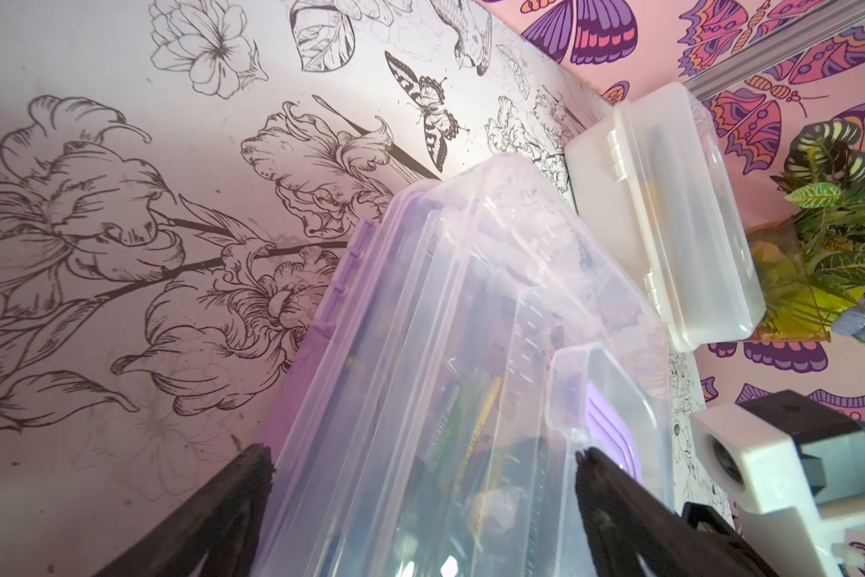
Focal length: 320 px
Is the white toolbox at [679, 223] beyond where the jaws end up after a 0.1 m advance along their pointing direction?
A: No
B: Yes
B
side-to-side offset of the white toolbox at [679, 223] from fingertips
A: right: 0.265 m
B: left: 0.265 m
A
